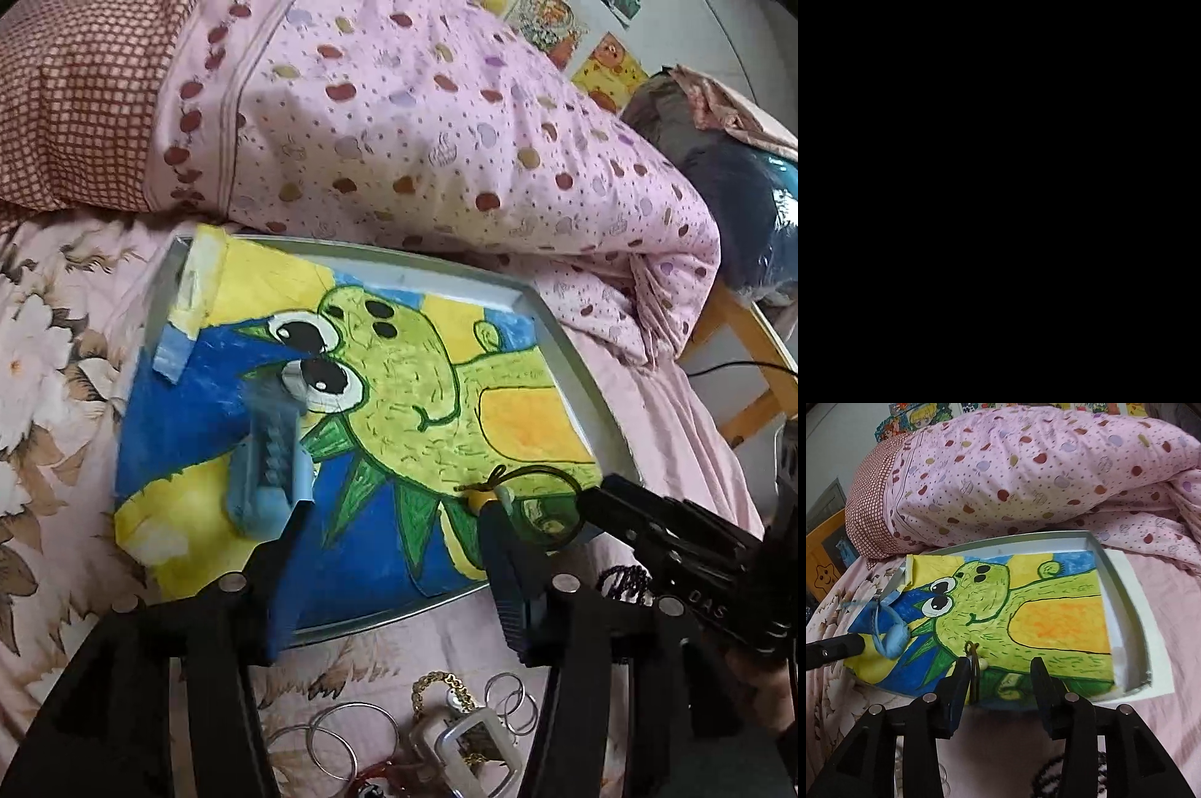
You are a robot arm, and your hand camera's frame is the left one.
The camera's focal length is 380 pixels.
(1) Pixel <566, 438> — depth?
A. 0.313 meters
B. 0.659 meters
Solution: A
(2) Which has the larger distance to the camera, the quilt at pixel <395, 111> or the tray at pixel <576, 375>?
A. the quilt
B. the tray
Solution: B
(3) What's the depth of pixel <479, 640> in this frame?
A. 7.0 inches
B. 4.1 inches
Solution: A
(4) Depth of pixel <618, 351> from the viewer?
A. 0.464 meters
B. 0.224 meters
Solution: A
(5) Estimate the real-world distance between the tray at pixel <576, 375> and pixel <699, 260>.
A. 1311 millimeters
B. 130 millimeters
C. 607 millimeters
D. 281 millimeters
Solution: D
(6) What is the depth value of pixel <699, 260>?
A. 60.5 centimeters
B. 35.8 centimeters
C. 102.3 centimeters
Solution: B
